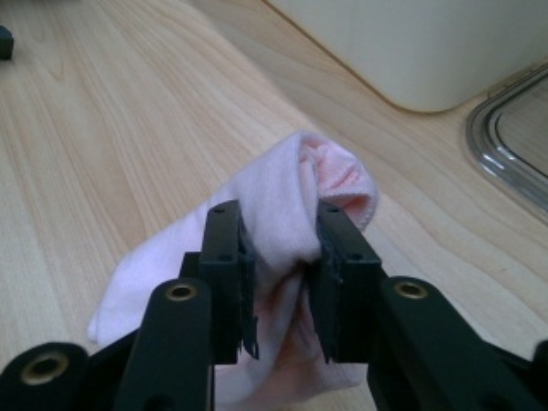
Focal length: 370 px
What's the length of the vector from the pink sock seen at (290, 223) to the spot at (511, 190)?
136 millimeters
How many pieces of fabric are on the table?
Just one
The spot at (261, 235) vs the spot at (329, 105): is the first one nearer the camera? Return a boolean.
True
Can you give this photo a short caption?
Robot gripper pinching a soft cloth item on a wooden surface
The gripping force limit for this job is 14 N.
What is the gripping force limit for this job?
The gripping force limit is 14 N.
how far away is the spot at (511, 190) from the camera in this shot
174 millimeters
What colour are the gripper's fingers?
The gripper's fingers are black.
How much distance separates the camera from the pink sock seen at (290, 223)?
83 millimeters
